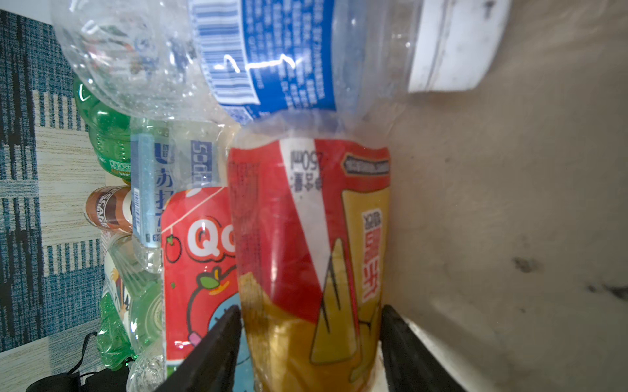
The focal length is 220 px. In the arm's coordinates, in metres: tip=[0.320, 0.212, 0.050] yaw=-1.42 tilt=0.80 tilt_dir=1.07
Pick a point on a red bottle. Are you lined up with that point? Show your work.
Red bottle: at (306, 220)
Spot straight below the gripper: (308, 320)
Offset right in the picture ~ 0.019 m
Offset up in the picture ~ 0.044 m
Picture right, in the arm's axes = (cos(yaw), sin(yaw)) = (cos(-1.42), sin(-1.42)) = (0.150, -0.989)
Picture up, in the arm's axes = (-sin(yaw), cos(yaw)) = (0.989, 0.150)
Move = offset right * picture right + offset up * picture up = 0.019 * (0.150, -0.989) + 0.044 * (0.989, 0.150) = (0.046, -0.012) m
New position = tip + move = (0.320, 0.212) + (0.046, -0.012) = (0.366, 0.200) m
Length of the move = sqrt(0.046**2 + (-0.012)**2) = 0.048 m
Lined up (within 0.02 m)? 0.048 >= 0.02, so no
